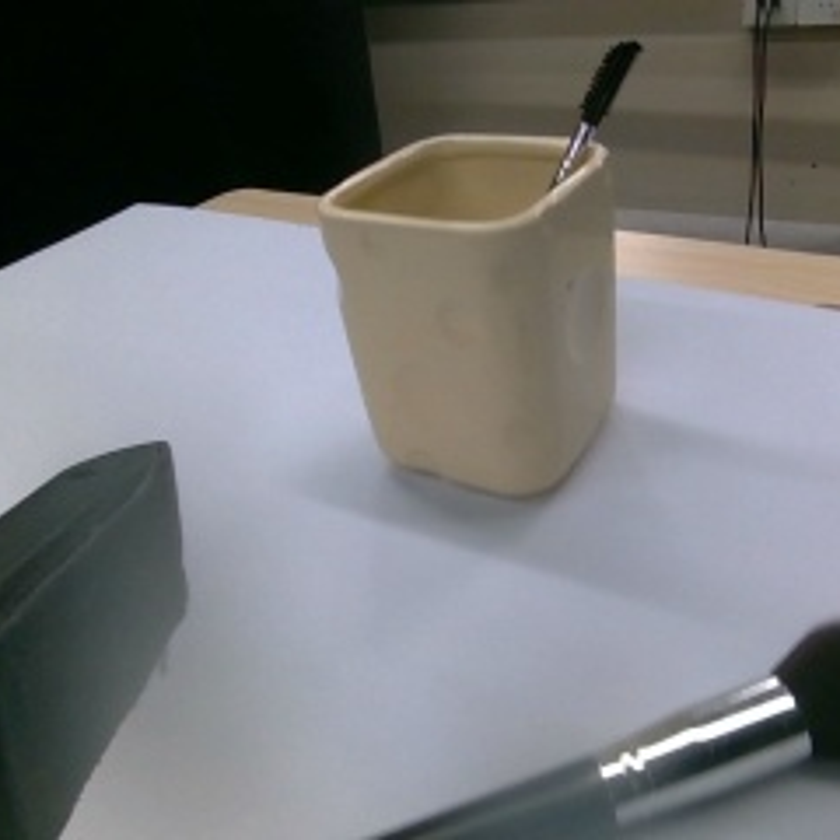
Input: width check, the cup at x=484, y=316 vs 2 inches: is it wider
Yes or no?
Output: yes
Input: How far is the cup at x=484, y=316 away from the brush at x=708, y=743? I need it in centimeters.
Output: Estimated: 13.0 centimeters.
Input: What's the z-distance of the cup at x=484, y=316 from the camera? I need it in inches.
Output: Approximately 9.0 inches.
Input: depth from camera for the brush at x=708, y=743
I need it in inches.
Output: Estimated at 7.1 inches.
